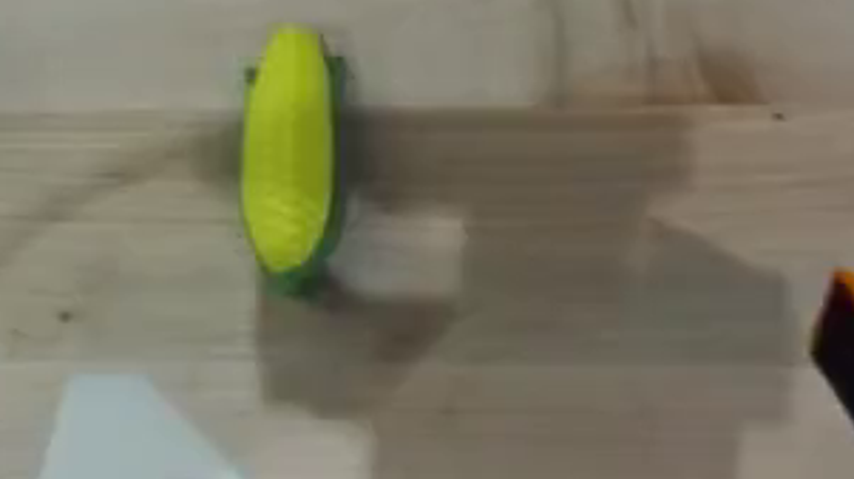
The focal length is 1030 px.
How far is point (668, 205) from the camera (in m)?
0.369
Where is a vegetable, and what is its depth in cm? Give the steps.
Location: (290, 151)
Opposite edges: (292, 26), (292, 296)
Size in pixels = 296 − 26 = 270 px
Physical size ≈ 9.5 cm
Distance = focal length × physical size / size in pixels = 1030 × 9.5 / 270 = 36.2 cm
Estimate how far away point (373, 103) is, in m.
0.375
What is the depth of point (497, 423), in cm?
37.6
